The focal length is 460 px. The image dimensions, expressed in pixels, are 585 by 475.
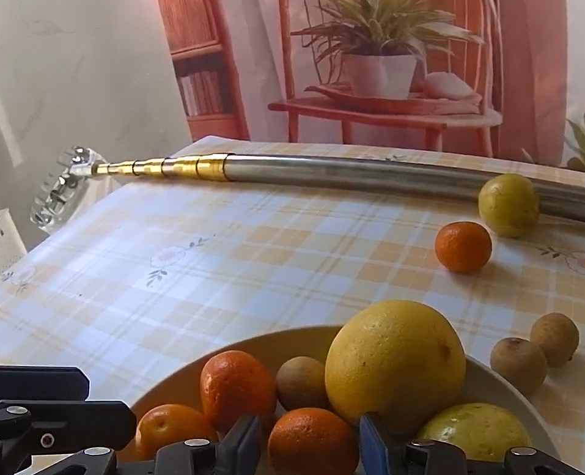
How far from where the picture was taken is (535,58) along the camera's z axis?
668 mm

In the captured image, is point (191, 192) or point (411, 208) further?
point (191, 192)

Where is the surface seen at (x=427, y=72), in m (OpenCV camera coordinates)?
(0.243, -0.314, 0.791)

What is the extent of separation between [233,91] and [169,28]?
10.23 inches

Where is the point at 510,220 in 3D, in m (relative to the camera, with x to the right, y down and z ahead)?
(0.158, -0.017, 0.308)

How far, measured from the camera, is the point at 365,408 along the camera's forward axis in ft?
0.530

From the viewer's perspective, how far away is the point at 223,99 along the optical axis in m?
1.095

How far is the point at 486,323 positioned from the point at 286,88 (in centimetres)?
83.7

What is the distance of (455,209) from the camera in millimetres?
366

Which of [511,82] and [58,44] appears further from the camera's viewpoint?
[58,44]

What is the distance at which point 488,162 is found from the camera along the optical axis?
474 millimetres

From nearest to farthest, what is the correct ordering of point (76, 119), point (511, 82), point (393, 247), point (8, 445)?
1. point (8, 445)
2. point (393, 247)
3. point (511, 82)
4. point (76, 119)

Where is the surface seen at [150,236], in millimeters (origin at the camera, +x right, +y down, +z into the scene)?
(-138, -3, 434)

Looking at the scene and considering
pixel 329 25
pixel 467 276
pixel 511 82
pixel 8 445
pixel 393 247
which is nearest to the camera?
pixel 8 445

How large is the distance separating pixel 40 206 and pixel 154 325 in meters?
0.550

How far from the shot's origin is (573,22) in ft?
1.947

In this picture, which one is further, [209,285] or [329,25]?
[329,25]

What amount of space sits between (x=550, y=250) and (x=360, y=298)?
0.496 ft

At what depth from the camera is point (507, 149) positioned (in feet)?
2.565

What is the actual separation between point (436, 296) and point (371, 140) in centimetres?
70.1

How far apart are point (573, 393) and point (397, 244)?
17.2cm

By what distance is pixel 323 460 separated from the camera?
0.434 ft

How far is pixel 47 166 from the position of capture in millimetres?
1375
